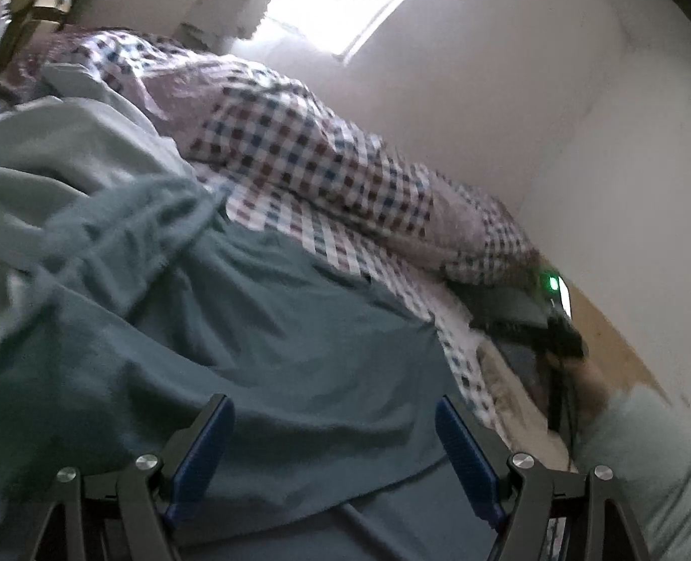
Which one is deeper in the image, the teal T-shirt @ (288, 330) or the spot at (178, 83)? the spot at (178, 83)
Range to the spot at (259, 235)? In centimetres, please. around 43.2 centimetres
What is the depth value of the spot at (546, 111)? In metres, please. around 1.184 metres
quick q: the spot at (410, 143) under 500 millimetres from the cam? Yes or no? no
